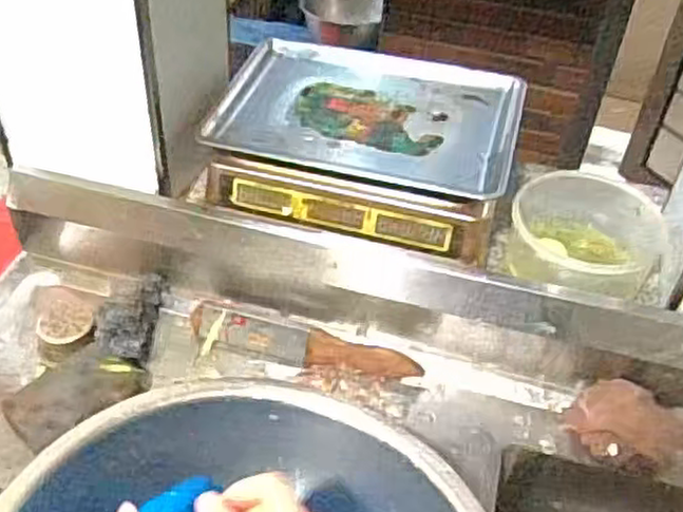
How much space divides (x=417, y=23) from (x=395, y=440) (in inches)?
54.52

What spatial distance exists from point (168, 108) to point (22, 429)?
0.37 m

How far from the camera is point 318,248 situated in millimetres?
833

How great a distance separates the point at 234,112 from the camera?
2.819 ft

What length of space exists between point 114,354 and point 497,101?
0.52 metres

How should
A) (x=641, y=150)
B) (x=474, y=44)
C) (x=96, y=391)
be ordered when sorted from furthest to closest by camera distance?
(x=641, y=150)
(x=474, y=44)
(x=96, y=391)

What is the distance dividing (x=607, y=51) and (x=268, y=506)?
1410mm

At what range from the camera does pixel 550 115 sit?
1729mm

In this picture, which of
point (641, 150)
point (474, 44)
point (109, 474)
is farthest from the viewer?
point (641, 150)

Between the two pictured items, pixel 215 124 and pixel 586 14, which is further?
pixel 586 14

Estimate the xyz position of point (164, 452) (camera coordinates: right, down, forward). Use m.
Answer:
(-0.149, 0.165, 0.620)

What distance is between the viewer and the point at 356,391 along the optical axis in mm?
823

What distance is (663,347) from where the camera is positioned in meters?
0.77

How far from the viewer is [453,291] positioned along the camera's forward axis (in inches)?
31.22

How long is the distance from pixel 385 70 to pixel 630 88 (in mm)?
1578

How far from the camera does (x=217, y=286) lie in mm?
900

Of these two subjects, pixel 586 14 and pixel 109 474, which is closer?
pixel 109 474

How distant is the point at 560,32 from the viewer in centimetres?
163.7

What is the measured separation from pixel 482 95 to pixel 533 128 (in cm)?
90.7

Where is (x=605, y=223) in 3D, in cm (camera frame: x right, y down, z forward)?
(30.0, -3.7, 86.9)

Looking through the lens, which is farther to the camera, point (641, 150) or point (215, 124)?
point (641, 150)

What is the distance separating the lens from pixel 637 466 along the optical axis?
75.6cm

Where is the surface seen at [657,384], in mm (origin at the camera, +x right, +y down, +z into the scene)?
(327, 134, 792)
